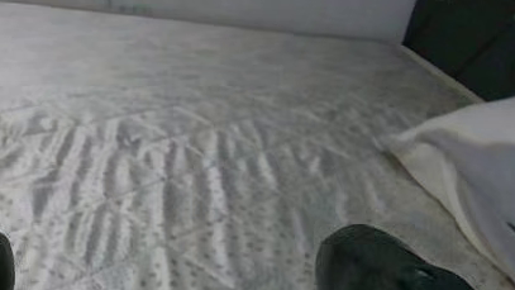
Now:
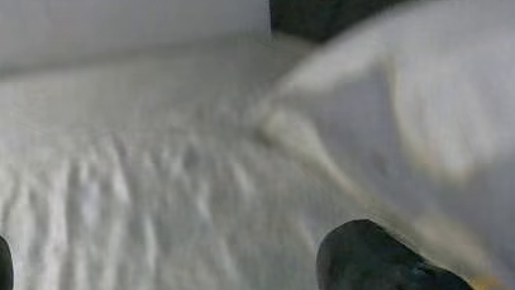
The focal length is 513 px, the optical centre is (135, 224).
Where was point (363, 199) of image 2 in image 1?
[484, 253]
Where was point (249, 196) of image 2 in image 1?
[378, 215]
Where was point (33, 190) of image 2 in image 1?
[186, 152]
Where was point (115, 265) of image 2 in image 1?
[270, 246]
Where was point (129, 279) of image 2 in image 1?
[283, 262]
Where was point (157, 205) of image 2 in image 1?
[299, 200]
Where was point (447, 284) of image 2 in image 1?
on the gripper
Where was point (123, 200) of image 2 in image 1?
[268, 186]
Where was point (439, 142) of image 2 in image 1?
out of view
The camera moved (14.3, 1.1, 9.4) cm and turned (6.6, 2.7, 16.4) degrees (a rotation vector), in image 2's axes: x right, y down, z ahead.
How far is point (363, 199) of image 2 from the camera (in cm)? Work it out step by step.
Same point in image 1: (484, 253)
Lens distortion: small
Corrected for the turn = (484, 253) rotated by (-6.6, -2.7, -16.4) degrees = (453, 216)
Disparity in x = 453 − 363 = 90 px
Pixels from centre = 453 − 135 = 318 px
Depth = (focal length × move right − pixels from centre × move ahead) / disparity = (513 × 14.3 − 318 × 9.4) / 90 = (7335.9 − 2989.2) / 90 = 4346.7 / 90 = 48.3 cm
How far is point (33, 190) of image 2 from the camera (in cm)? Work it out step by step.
Same point in image 1: (186, 152)
Lens distortion: small
Corrected for the turn = (186, 152) rotated by (-6.6, -2.7, -16.4) degrees = (148, 203)
Disparity in x = 148 − 33 = 115 px
Pixels from centre = 148 − 135 = 13 px
Depth = (focal length × move right − pixels from centre × move ahead) / disparity = (513 × 14.3 − 13 × 9.4) / 115 = (7335.9 − 122.2) / 115 = 7213.7 / 115 = 62.7 cm
